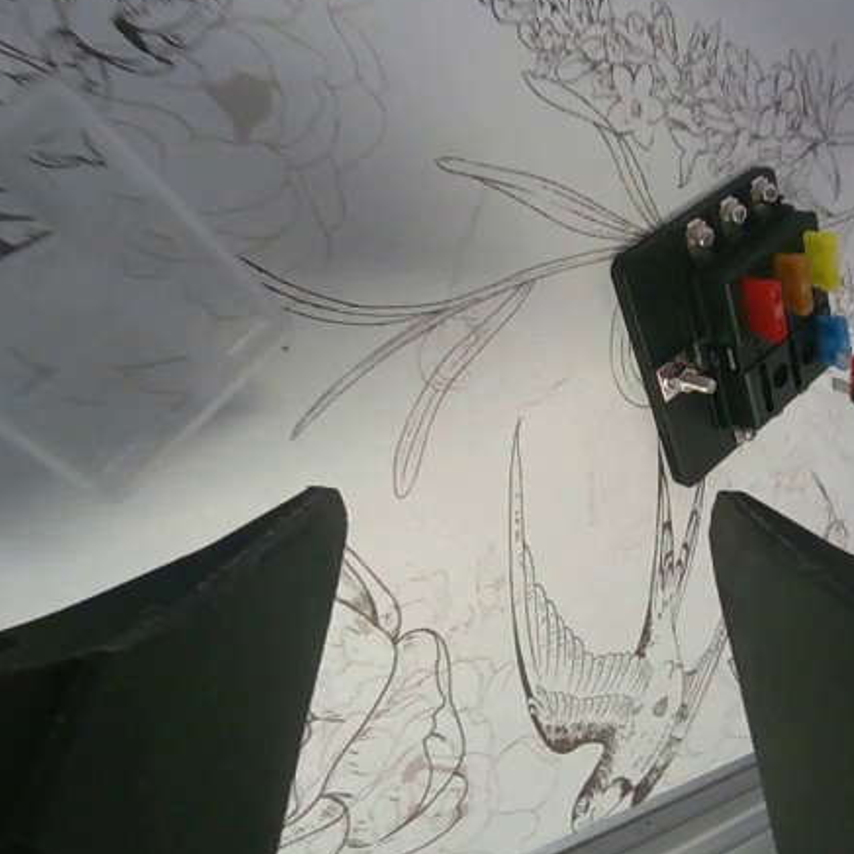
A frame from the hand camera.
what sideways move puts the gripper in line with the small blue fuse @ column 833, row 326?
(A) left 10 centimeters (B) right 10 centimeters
B

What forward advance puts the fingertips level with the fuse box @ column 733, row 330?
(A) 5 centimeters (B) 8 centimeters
B

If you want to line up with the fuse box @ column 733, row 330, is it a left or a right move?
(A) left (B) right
B

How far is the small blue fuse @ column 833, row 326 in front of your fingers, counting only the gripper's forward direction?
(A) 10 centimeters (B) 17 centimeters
A

